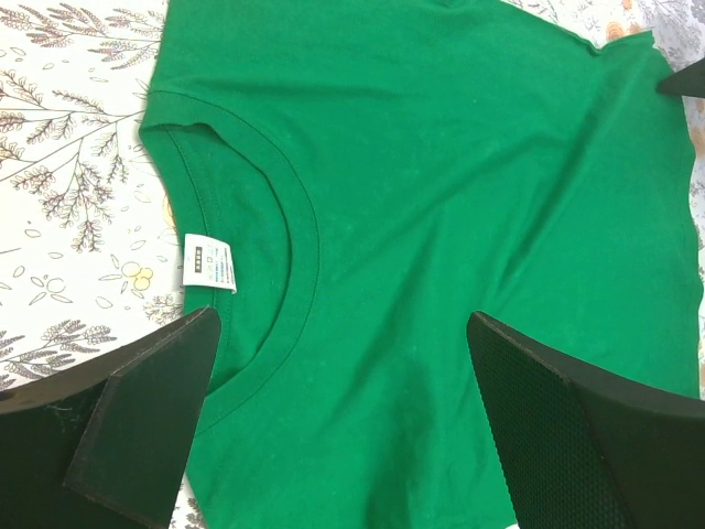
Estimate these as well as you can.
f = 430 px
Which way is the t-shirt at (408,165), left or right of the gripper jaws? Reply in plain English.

To bring the tool in line with the t-shirt, nudge it right.

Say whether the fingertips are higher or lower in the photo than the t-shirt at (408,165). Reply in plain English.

The fingertips are lower in the photo.

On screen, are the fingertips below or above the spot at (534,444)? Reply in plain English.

In the 2D image, the fingertips are above the spot at (534,444).

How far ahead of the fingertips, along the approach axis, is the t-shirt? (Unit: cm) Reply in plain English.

Ignoring sideways offset, the t-shirt is ahead of the fingertips along the approach axis by 18.7 centimetres.

